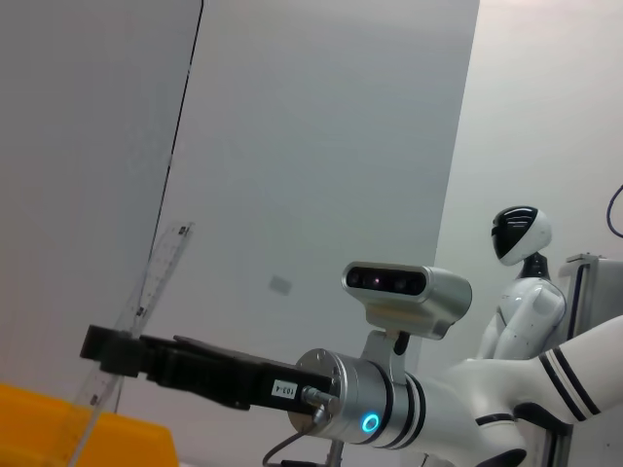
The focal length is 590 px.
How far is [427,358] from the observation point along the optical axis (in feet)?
8.467

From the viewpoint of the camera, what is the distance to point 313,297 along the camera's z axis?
0.819 m

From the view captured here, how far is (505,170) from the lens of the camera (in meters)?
2.691

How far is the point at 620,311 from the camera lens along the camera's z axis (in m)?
1.814

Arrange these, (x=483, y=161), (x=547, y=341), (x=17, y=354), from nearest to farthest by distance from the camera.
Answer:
1. (x=17, y=354)
2. (x=547, y=341)
3. (x=483, y=161)

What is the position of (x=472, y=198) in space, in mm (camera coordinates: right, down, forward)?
(756, -168, 2689)

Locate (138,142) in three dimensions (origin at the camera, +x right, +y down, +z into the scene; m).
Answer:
(-0.217, -0.122, 0.776)

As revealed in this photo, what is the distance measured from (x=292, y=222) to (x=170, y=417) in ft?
1.049

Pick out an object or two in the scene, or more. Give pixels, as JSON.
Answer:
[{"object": "ruler", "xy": [147, 303]}]

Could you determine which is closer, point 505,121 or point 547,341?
point 547,341

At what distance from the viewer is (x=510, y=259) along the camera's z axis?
2.017 m

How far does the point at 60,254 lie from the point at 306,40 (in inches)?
17.85

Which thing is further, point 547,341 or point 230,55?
point 547,341

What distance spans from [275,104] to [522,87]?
2.202 meters

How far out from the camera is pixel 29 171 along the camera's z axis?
58.8 centimetres

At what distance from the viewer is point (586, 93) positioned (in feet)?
8.862

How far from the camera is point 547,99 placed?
2717 millimetres

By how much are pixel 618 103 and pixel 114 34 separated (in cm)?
259.6
